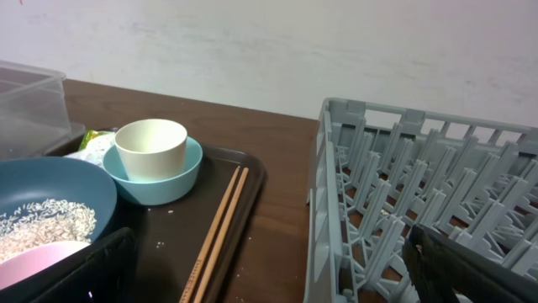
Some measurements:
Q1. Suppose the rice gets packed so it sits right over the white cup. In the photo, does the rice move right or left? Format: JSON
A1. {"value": "right"}

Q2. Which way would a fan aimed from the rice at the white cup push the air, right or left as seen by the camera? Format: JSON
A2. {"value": "right"}

